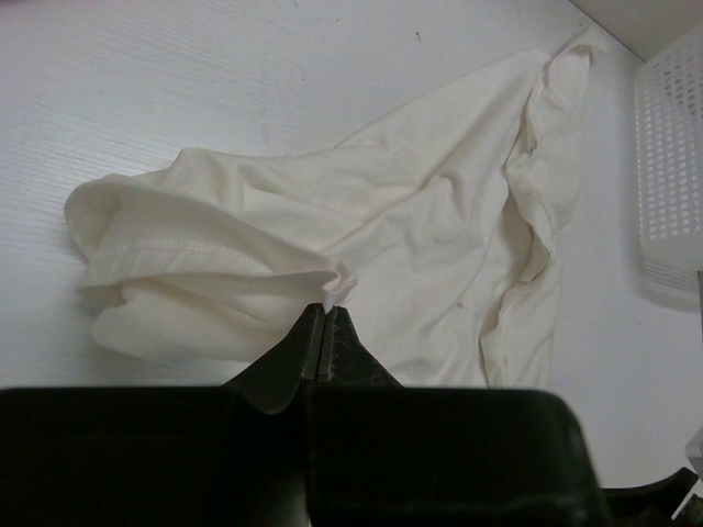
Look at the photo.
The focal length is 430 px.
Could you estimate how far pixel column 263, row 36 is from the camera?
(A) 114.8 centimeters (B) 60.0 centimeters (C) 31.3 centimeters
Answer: C
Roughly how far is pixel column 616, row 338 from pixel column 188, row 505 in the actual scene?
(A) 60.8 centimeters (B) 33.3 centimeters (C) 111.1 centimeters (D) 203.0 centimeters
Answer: A
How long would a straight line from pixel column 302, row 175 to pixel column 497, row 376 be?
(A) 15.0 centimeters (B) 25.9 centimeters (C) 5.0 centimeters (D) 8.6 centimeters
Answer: B
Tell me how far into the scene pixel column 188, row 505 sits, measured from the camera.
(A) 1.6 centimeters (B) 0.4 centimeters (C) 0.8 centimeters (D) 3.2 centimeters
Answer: D
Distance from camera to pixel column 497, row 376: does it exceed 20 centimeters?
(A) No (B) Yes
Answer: B
